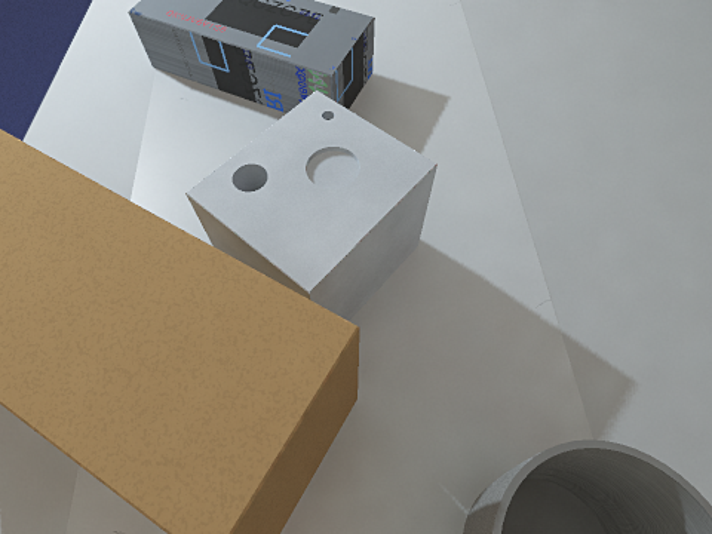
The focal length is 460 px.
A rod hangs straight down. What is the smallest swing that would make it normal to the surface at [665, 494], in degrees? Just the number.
87
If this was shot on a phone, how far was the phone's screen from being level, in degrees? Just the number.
28
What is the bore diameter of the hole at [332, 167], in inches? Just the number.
1.1
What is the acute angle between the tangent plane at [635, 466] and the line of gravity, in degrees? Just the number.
3
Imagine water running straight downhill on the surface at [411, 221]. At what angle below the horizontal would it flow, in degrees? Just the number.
90
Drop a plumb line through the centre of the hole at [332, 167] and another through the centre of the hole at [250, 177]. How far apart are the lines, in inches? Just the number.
1.6
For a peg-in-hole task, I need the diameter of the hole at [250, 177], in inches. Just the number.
0.7
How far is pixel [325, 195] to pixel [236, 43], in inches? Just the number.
6.6
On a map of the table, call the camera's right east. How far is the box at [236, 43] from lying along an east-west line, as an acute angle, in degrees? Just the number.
25
